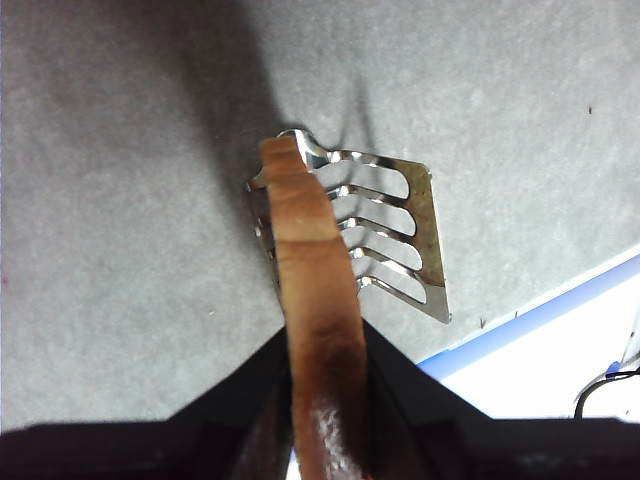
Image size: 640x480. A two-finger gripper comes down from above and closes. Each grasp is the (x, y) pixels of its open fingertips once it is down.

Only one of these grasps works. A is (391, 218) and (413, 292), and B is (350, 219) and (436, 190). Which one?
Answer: B

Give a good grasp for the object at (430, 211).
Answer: [[352, 259], [438, 175]]

